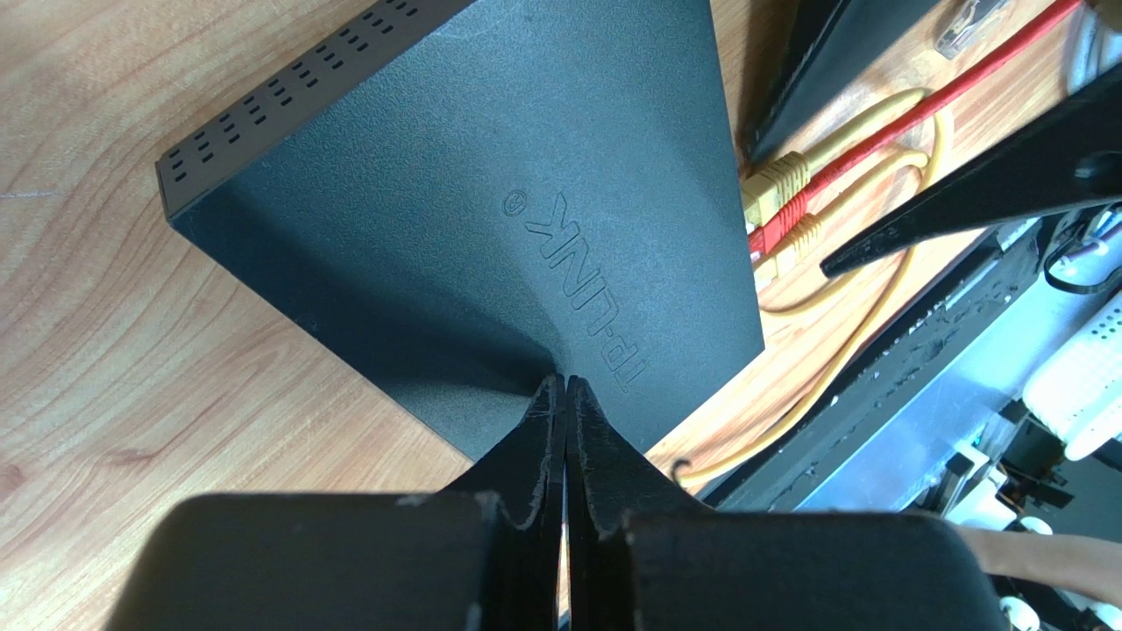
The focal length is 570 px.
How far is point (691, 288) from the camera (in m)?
0.161
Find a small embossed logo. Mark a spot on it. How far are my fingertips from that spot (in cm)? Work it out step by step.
Where the fingertips would meet: pixel (566, 393), depth ≈ 14.9 cm
Small embossed logo: pixel (585, 287), depth ≈ 13.6 cm
Forward = object depth - fingertip depth = 13.6 - 14.9 = -1.3 cm
Right of the fingertips ≈ 0.5 cm
Down from the fingertips ≈ -2.7 cm
Total distance = sqrt(forward^2 + right^2 + down^2) = sqrt((-1.3)^2 + 0.5^2 + (-2.7)^2) = 3.0 cm
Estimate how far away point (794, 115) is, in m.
0.165
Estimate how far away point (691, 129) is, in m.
0.126
